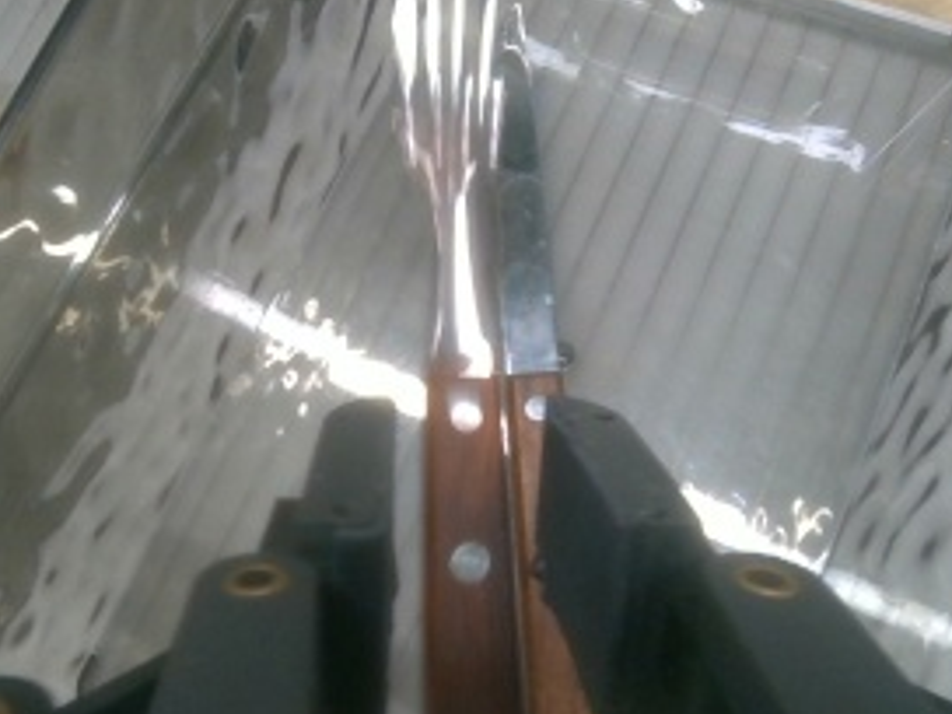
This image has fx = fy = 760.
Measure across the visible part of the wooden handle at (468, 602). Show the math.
Physical size ≈ 1.4 cm
Endpoints: (425, 602), (512, 602)
Size in the image = 512 - 425 = 87 px
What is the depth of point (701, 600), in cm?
7.0
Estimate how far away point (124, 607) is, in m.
0.188
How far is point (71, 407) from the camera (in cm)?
13.9
